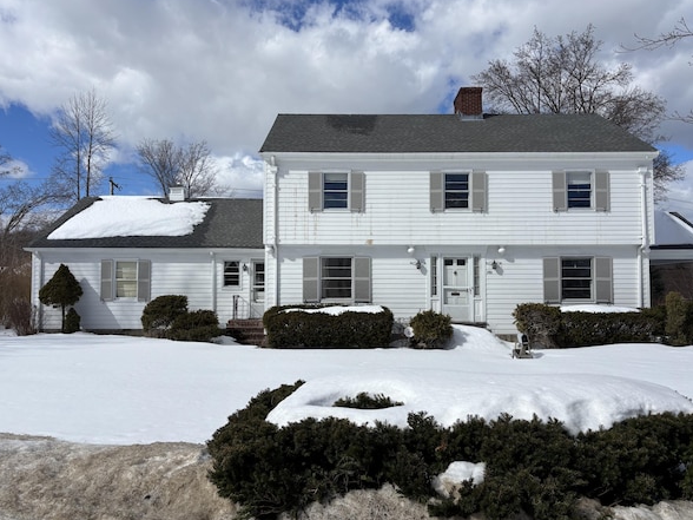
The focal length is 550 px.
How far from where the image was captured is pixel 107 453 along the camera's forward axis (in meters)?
5.11

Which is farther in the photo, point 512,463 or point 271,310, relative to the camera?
point 271,310

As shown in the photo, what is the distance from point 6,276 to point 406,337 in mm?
17946

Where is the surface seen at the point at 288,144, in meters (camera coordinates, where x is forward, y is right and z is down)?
(16.94, -1.79, -3.55)

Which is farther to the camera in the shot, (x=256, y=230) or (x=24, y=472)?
(x=256, y=230)

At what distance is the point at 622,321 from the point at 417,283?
569 centimetres

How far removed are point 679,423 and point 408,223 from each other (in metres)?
12.6

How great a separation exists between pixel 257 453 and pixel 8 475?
8.00 feet

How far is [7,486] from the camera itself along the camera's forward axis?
4638 millimetres

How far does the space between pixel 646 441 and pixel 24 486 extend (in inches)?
196

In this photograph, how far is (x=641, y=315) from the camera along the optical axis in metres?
14.5

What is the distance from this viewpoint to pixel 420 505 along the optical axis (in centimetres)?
395

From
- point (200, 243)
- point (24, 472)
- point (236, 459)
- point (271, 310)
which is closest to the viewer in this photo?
point (236, 459)

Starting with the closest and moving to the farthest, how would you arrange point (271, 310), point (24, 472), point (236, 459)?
point (236, 459), point (24, 472), point (271, 310)

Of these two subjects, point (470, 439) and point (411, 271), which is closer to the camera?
point (470, 439)

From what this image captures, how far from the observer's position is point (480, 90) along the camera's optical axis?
65.7 feet

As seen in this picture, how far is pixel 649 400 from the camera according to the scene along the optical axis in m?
4.65

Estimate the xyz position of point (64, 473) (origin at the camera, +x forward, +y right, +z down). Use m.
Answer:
(4.80, -2.43, 1.84)

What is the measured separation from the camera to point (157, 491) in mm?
4466

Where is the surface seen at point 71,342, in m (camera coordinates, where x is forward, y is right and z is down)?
(15.09, -7.46, 2.24)

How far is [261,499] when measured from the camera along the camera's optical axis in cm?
397

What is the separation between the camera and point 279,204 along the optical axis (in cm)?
1667

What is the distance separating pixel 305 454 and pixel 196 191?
119ft
